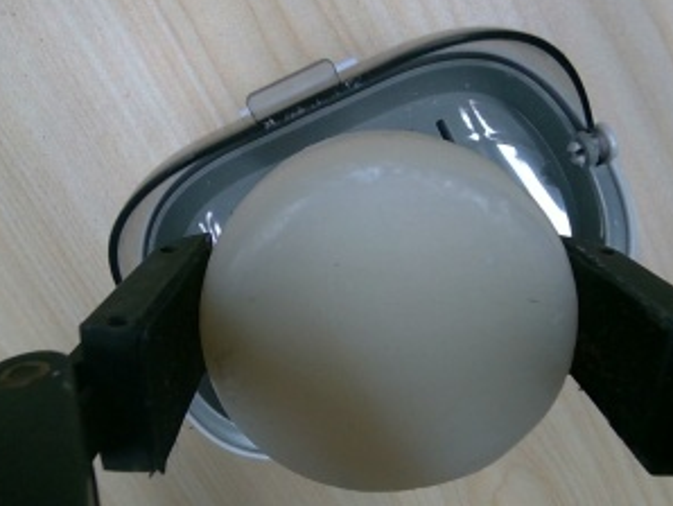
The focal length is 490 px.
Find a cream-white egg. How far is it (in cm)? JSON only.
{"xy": [389, 303], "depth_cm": 7.7}
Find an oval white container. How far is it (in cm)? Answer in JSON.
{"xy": [538, 82], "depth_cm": 14.6}
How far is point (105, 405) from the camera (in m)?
0.068
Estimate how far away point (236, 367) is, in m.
0.085
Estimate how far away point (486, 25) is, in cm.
15.5
